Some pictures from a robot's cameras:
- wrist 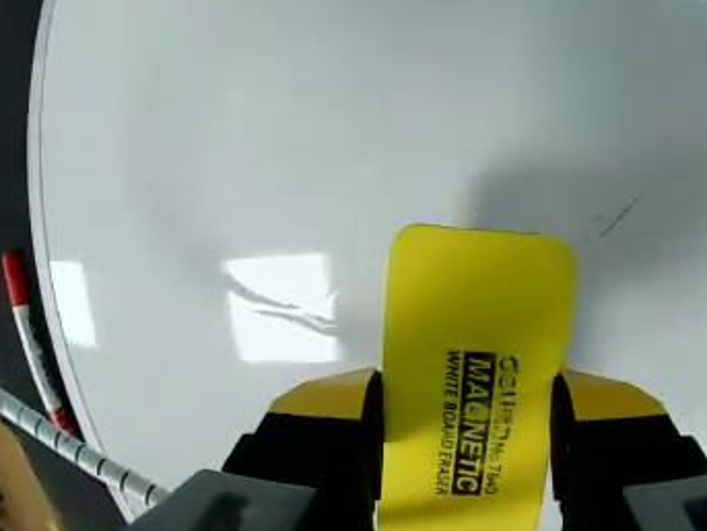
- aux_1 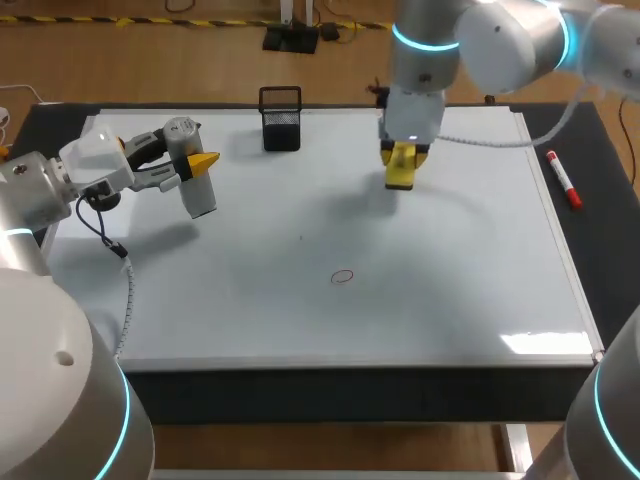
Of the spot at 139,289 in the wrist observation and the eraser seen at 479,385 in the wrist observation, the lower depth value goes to the eraser seen at 479,385 in the wrist observation.
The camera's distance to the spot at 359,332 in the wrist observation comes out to 193 mm.
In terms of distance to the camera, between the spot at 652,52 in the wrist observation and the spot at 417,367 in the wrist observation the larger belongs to the spot at 652,52 in the wrist observation.
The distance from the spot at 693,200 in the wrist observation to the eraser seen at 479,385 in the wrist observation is 143 mm.
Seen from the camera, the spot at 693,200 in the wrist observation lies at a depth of 149 mm.
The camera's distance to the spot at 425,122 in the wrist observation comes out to 171 mm.
